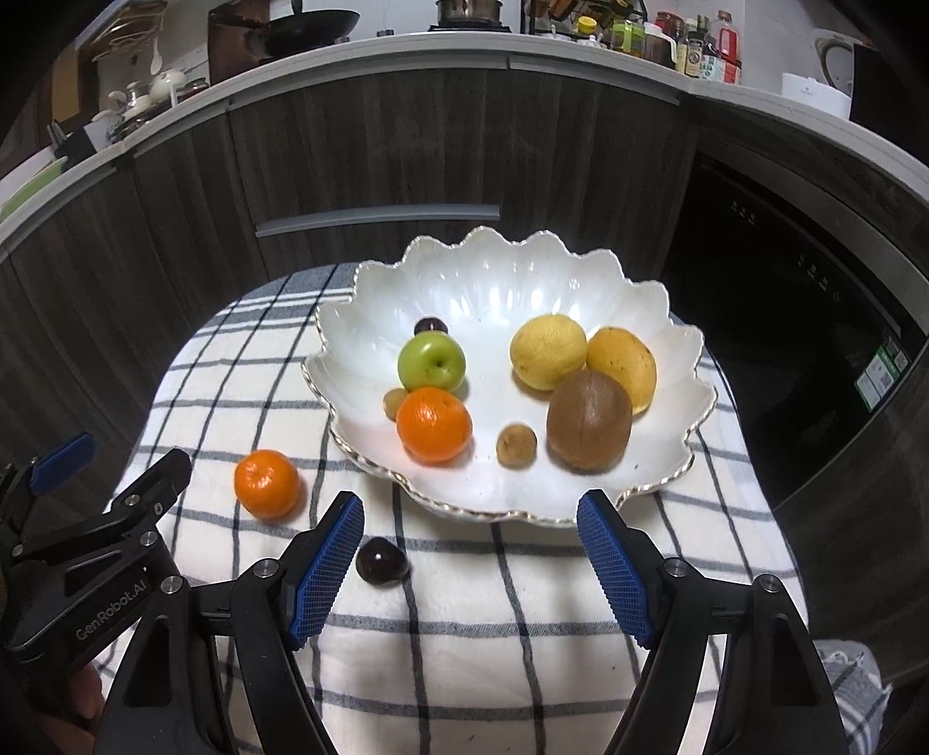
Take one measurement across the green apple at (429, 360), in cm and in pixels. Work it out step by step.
Actual size ≈ 4.7 cm
Edges: (397, 359), (465, 362)
Size in the image = sqrt((465 - 397)^2 + (362 - 359)^2) = 68 px
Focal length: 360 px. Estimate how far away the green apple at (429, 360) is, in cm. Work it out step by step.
Depth = focal length * actual size / size in the image = 360 * 4.7 / 68 = 24.9 cm
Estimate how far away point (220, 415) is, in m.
0.26
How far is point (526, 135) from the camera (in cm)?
56.1
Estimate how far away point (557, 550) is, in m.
0.20
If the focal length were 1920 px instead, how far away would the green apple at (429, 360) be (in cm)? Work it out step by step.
Depth = focal length * actual size / size in the image = 1920 * 4.7 / 68 = 132.7 cm
